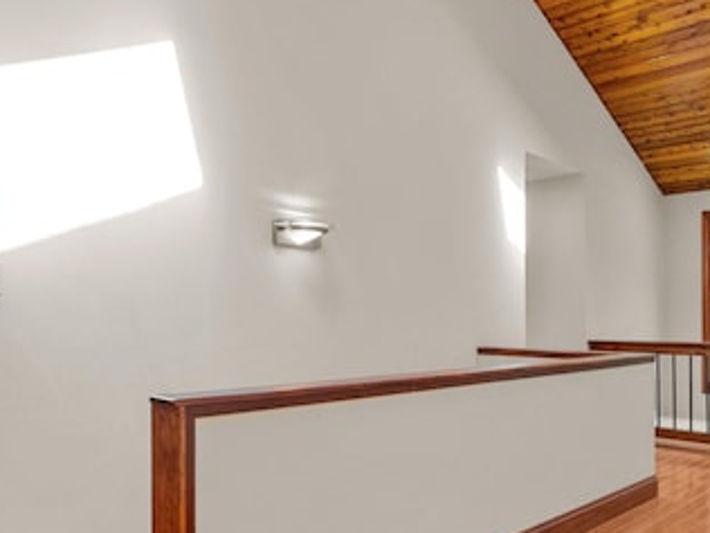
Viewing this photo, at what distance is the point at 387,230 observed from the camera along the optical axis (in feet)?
14.2

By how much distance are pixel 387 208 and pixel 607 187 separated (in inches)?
125

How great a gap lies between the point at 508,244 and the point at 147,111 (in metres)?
3.06

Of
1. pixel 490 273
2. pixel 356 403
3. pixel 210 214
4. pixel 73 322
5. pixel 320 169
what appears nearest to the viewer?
pixel 356 403

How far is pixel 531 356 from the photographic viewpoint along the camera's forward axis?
4545 millimetres

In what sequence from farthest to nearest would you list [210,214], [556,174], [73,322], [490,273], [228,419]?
[556,174] → [490,273] → [210,214] → [73,322] → [228,419]

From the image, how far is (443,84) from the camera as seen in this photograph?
488 cm

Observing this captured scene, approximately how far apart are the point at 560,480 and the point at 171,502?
2.17m

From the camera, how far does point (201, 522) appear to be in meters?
1.78

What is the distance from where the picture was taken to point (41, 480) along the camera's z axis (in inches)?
100

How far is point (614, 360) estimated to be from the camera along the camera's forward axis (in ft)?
12.4

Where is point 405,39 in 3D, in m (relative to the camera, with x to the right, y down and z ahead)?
(0.30, -1.43, 4.63)

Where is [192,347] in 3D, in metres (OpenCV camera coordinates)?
(-0.76, 0.38, 3.13)

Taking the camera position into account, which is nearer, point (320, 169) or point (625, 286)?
point (320, 169)

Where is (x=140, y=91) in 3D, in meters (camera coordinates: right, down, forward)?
(-0.96, -0.76, 3.06)

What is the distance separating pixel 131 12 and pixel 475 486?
2497 mm

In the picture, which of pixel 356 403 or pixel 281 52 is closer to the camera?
pixel 356 403

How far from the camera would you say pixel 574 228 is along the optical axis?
6.36m

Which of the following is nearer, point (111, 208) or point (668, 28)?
point (111, 208)

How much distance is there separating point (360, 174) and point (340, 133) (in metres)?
0.27

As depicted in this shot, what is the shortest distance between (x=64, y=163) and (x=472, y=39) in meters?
3.34

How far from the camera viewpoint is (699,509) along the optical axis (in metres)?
3.87

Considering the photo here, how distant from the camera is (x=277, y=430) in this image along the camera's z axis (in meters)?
2.00
